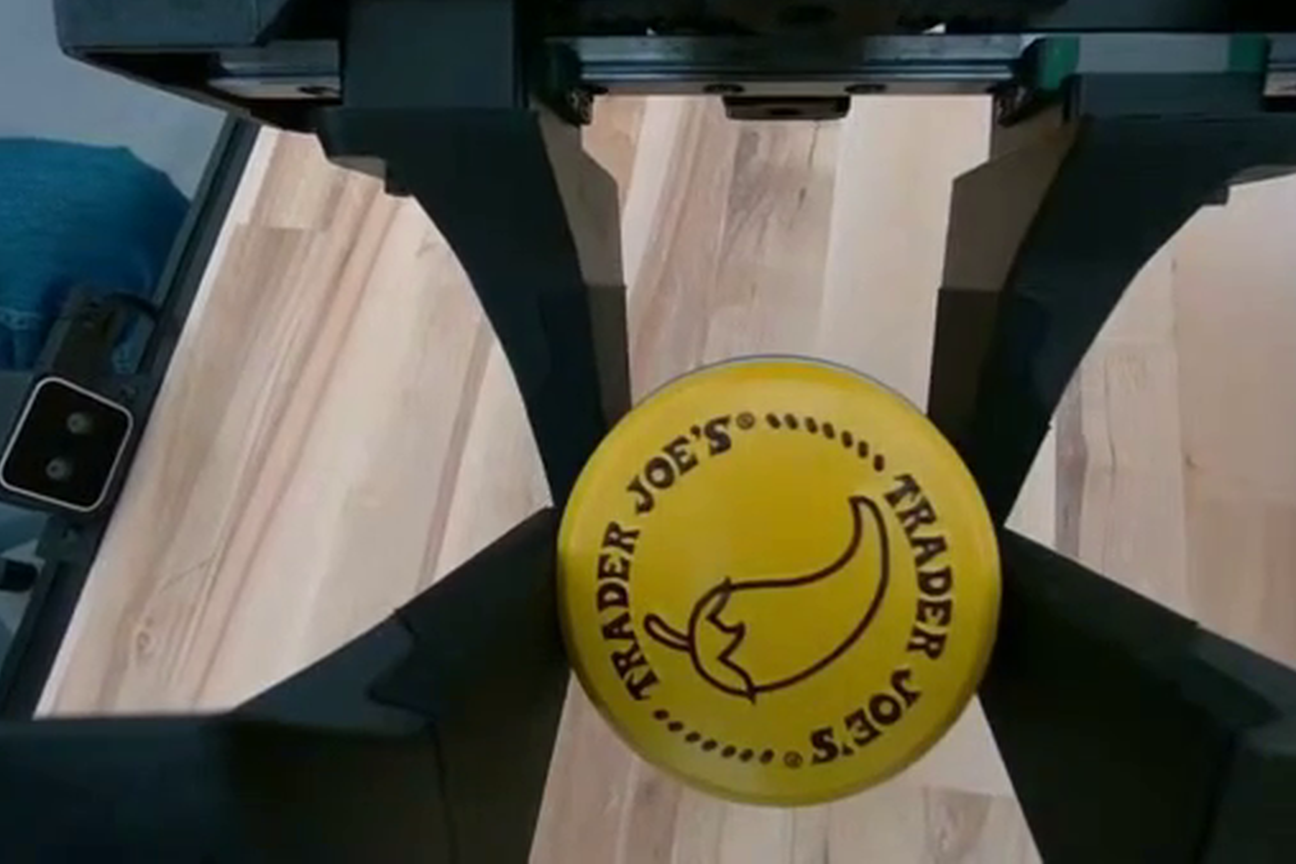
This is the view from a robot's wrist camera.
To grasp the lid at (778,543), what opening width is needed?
4.6 cm.

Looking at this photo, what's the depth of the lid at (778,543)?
8.8 cm.

